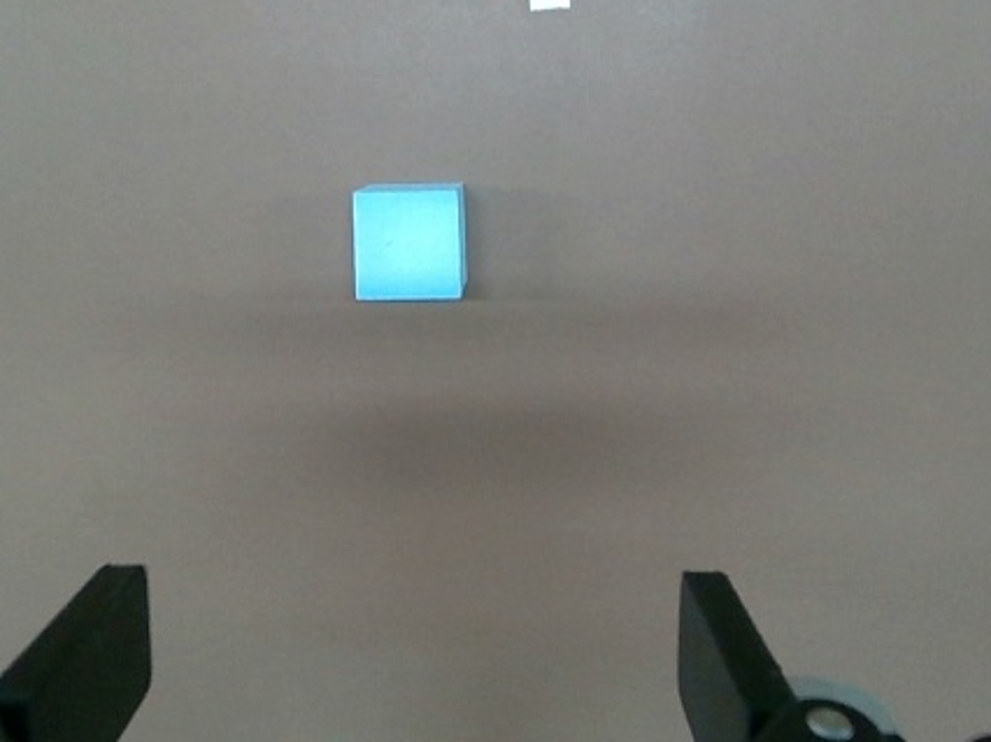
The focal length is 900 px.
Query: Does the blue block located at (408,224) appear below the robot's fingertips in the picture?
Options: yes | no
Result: no
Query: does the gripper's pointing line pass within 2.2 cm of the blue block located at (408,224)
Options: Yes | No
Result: No
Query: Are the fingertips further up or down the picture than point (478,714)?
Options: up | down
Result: up
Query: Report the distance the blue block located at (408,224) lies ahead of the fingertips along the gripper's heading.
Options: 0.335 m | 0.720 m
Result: 0.335 m
